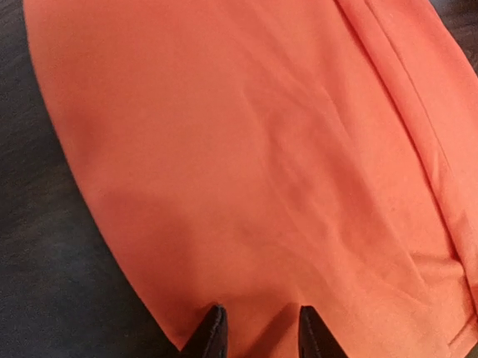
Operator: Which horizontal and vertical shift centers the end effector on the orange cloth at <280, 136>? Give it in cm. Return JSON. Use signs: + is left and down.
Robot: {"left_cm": -0.6, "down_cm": -5.5}
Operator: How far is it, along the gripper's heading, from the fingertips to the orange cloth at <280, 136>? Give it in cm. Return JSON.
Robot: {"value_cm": 4.4}
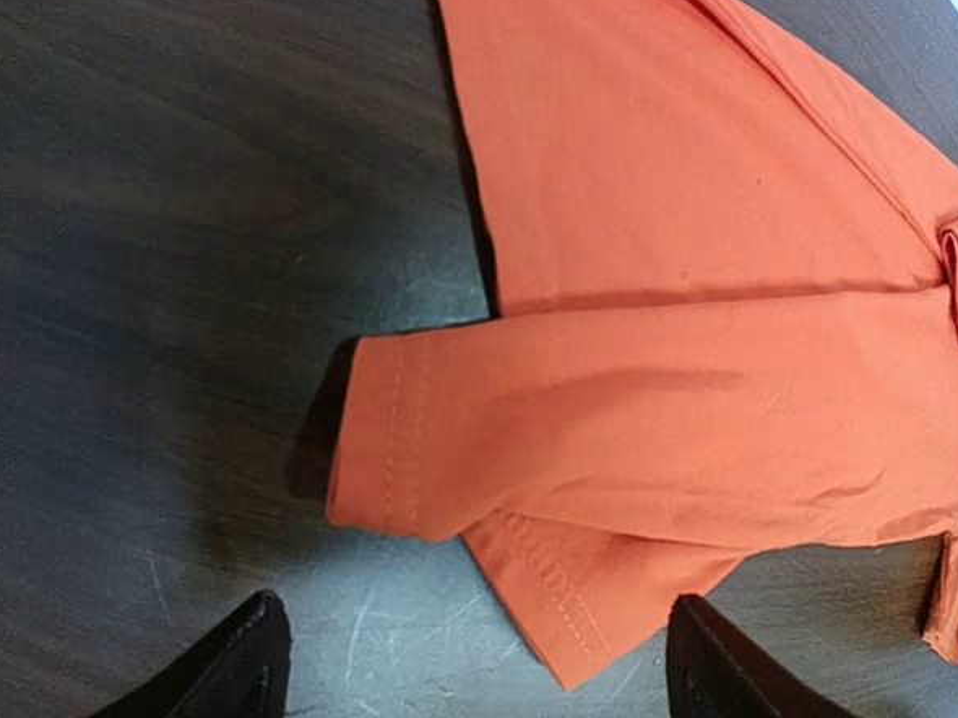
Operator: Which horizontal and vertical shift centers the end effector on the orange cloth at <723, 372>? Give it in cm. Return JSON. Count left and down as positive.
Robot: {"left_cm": -8.4, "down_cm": -0.6}
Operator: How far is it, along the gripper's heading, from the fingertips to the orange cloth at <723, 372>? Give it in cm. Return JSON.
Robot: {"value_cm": 9.2}
